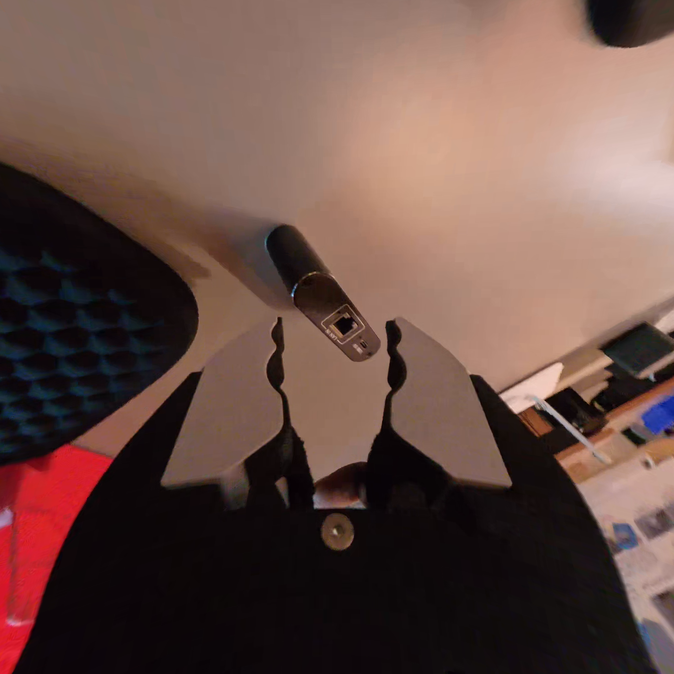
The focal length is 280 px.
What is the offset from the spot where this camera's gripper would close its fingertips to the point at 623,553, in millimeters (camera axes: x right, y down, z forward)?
(375, 292, 225)

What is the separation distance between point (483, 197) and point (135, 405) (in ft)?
0.924

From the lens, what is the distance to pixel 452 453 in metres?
0.068

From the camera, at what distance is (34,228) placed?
10.4 cm

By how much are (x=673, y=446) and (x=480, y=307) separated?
383mm

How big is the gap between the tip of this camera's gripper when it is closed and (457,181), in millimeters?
115

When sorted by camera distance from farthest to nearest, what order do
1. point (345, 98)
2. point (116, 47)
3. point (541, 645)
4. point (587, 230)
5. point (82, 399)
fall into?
1. point (587, 230)
2. point (82, 399)
3. point (345, 98)
4. point (116, 47)
5. point (541, 645)

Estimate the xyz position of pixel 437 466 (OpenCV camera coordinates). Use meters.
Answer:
(0.023, 0.029, 0.064)

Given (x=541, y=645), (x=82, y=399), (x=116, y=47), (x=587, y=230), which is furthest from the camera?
(x=587, y=230)

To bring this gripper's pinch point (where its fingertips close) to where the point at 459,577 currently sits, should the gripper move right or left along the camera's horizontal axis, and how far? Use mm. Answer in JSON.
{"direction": "right", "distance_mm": 20}

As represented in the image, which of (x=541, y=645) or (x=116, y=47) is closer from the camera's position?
(x=541, y=645)

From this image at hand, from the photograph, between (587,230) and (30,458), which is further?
(587,230)

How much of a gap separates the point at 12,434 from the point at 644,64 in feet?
1.356

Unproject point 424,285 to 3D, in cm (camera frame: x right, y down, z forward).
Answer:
(6.9, -4.1, 22.4)

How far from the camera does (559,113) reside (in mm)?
162

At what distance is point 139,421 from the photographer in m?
0.220

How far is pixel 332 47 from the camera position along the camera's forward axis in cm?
11.0

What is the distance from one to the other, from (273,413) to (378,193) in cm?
13.5

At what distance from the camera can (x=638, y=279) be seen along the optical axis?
1.150 feet

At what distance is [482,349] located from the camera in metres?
0.337

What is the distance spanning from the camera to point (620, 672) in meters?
0.038

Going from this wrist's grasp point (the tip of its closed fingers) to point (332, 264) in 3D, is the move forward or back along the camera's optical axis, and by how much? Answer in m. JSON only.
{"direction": "forward", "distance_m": 0.035}

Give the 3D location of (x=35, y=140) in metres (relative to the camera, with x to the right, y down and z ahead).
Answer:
(-0.107, -0.070, 0.100)

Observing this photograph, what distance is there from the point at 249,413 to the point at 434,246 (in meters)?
0.174

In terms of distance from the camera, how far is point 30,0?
0.081 meters

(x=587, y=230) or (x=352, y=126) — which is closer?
(x=352, y=126)

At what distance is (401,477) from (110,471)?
68 millimetres
